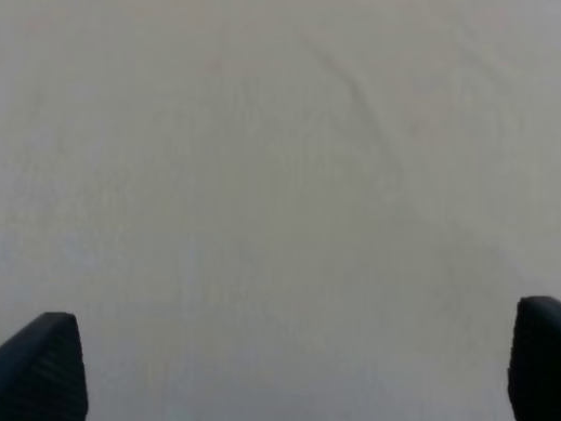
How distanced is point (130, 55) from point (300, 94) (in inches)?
5.05

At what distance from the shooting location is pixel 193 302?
0.384 m

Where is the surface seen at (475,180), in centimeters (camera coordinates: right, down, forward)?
(12.9, -2.0, 43.9)

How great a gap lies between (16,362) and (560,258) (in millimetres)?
377

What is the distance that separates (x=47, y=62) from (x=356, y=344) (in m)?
0.296

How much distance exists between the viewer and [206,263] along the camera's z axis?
39.8 centimetres

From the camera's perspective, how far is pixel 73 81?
1.532 feet

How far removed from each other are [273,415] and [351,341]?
60 millimetres

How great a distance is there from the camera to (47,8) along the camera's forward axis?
50.4cm

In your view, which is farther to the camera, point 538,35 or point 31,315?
point 538,35

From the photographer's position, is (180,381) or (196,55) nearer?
(180,381)

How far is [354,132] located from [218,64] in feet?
0.374

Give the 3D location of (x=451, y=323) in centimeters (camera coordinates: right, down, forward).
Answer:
(9.9, 6.5, 38.5)

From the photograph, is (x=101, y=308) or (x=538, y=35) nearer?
(x=101, y=308)

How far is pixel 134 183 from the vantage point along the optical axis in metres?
0.425

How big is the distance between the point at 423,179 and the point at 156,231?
0.581 ft

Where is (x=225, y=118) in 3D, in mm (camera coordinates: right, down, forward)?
(-38, -64, 456)

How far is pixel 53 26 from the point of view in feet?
1.621

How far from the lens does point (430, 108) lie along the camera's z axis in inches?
18.50

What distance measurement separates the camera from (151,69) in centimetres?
47.6

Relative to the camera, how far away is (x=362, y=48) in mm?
498
